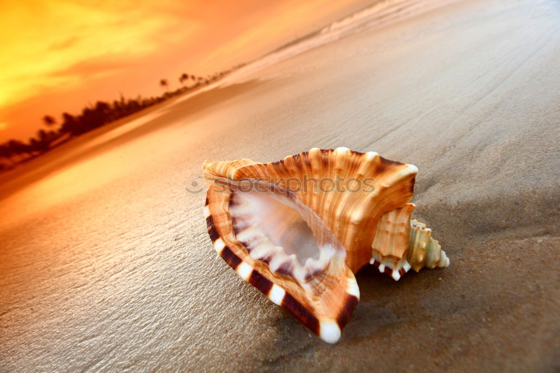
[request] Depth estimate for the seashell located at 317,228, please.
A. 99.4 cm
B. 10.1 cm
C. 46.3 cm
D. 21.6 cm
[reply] D.
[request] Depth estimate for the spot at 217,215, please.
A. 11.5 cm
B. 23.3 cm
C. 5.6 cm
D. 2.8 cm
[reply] B.
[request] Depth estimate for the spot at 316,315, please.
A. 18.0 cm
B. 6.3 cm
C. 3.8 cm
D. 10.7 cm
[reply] A.
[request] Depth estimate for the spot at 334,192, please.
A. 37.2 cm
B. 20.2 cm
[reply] B.
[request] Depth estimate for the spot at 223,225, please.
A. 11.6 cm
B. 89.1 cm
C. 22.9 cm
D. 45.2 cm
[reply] C.
